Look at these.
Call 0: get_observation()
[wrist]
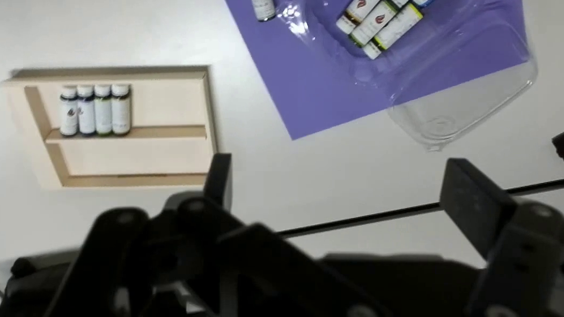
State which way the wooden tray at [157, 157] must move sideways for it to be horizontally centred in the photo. right
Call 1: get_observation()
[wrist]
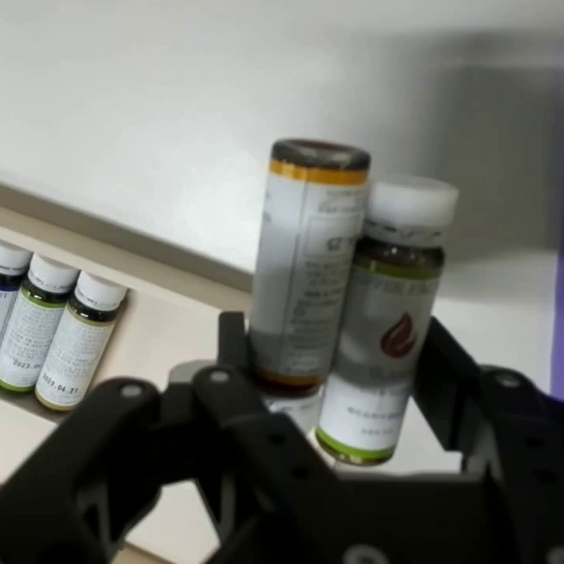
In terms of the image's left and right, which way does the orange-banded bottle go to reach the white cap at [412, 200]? right
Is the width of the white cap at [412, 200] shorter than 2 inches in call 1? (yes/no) Yes
